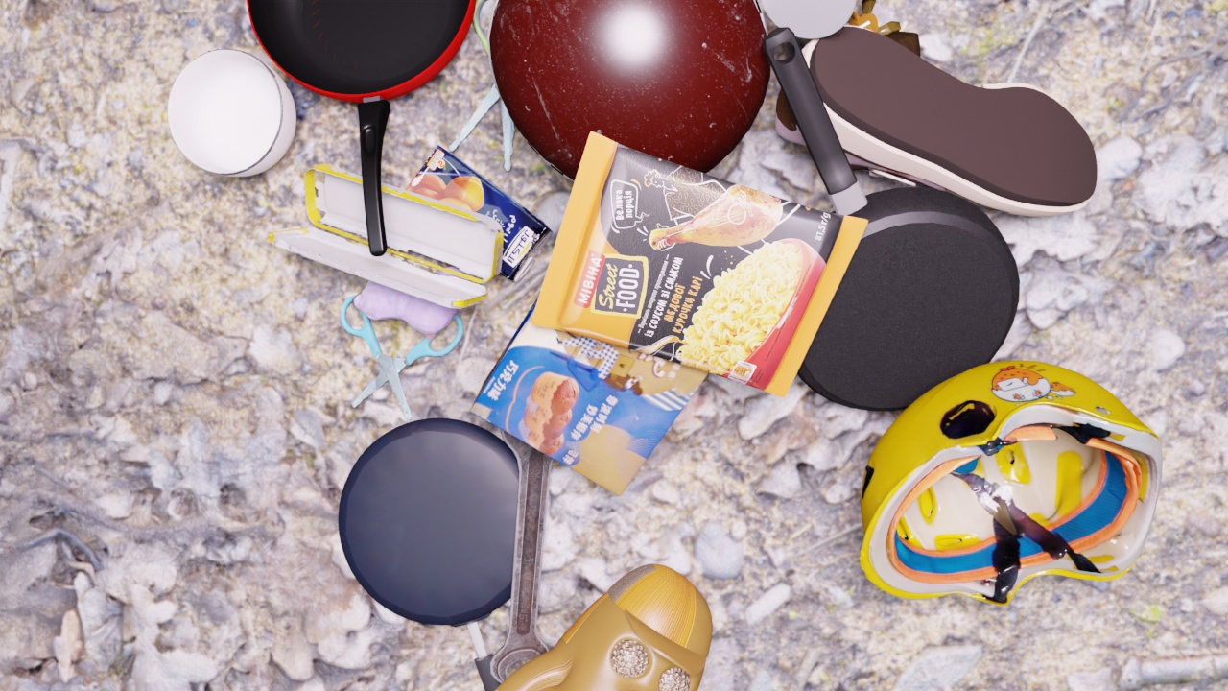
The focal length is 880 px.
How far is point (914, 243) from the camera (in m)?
0.687
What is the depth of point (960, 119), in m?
0.712
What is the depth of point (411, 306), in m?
0.805
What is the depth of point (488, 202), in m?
0.799
